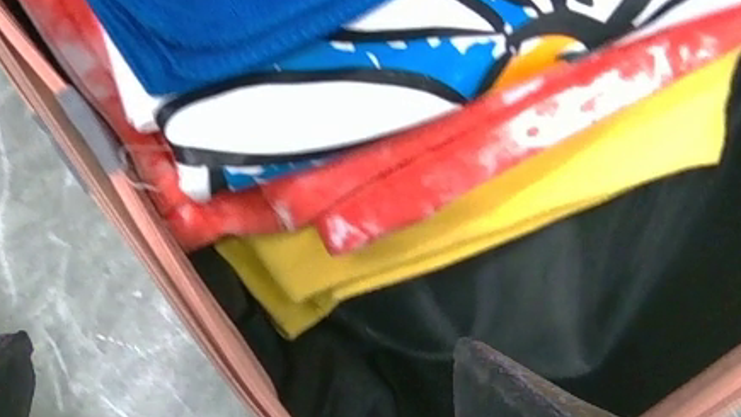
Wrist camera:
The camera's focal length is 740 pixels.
### Right or left — which way should the gripper go to back away from the red cloth at (363, 196)?
left

### Based on the image, should the gripper go right or left to steer clear of the yellow cloth at (660, 140)?
left

